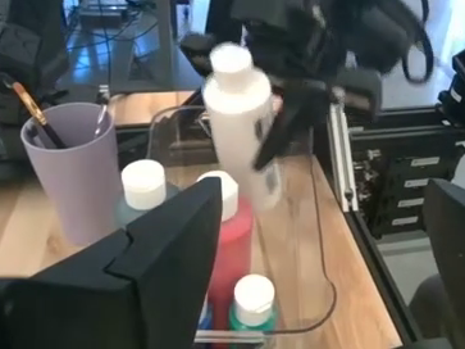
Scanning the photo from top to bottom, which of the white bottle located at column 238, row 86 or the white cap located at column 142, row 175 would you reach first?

the white bottle

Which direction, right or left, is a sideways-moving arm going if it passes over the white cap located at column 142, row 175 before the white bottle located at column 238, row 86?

right

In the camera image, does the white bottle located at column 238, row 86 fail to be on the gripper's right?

yes

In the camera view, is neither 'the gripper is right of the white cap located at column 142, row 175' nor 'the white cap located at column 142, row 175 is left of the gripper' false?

yes

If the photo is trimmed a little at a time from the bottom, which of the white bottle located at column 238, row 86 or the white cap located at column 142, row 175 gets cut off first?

the white cap

